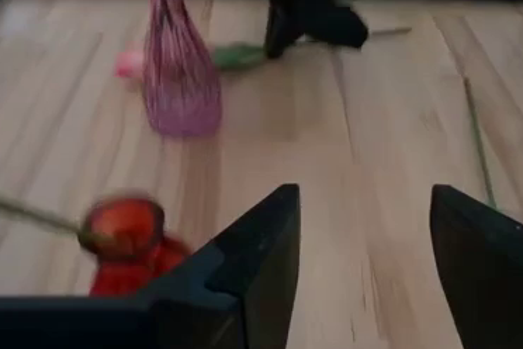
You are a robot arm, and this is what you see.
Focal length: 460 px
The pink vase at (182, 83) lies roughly 30.6 cm from the fingertips.
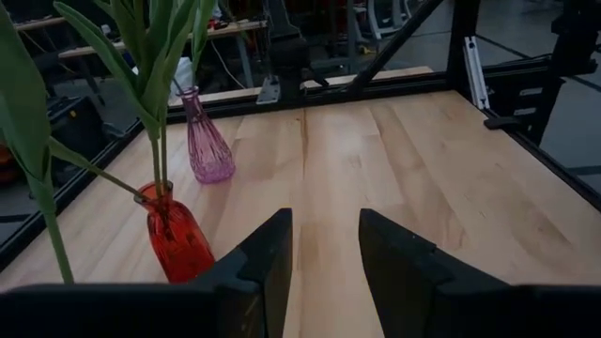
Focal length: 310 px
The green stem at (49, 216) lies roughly 16.0 cm from the fingertips.
